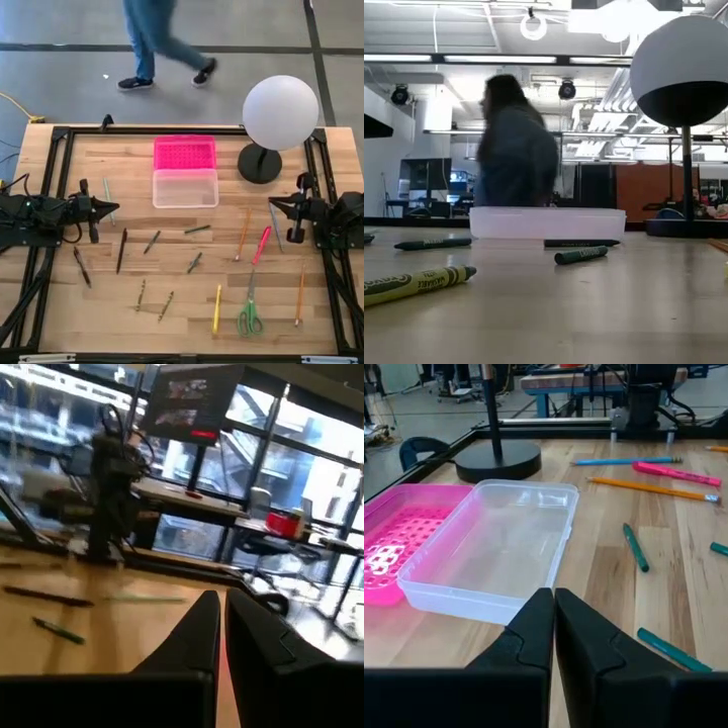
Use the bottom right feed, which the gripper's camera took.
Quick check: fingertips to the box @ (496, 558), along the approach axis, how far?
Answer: roughly 0.231m
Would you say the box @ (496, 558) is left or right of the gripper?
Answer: left
